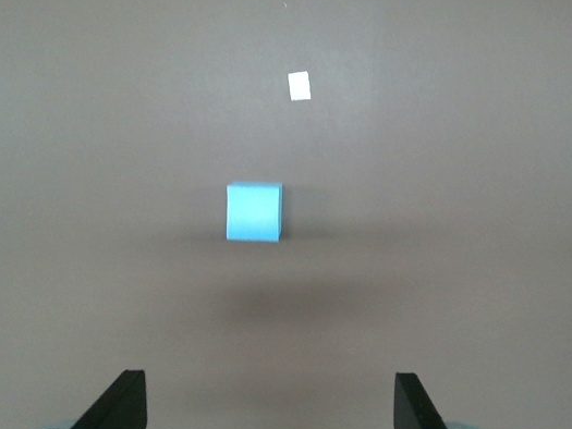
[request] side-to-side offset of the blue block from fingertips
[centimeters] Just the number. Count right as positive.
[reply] -4.1
